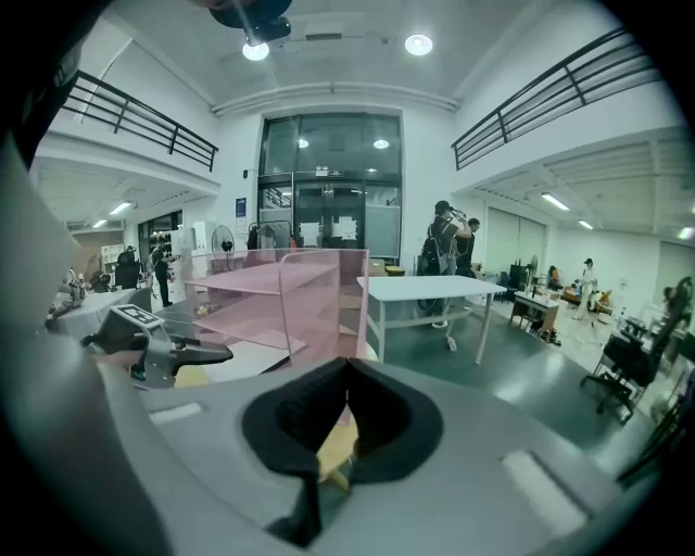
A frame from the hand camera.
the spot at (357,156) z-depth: 338 centimeters.
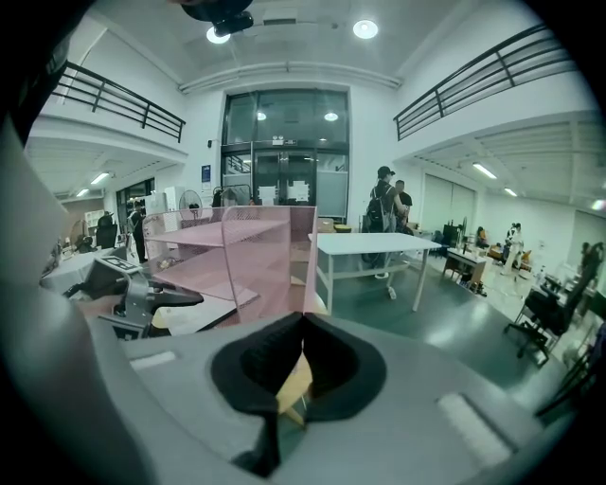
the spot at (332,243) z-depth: 102 centimeters.
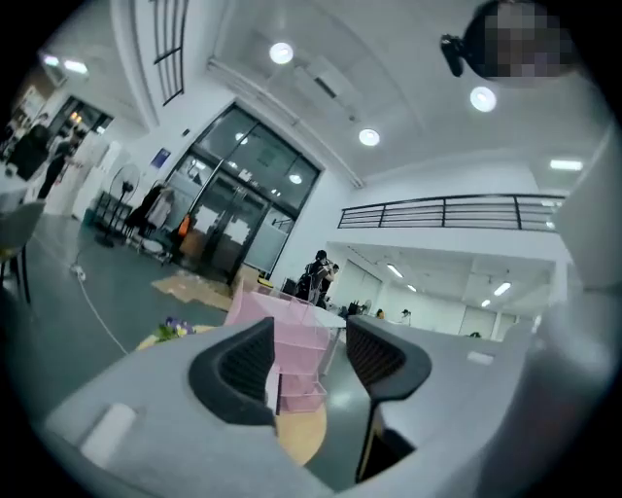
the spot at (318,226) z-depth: 448 centimeters.
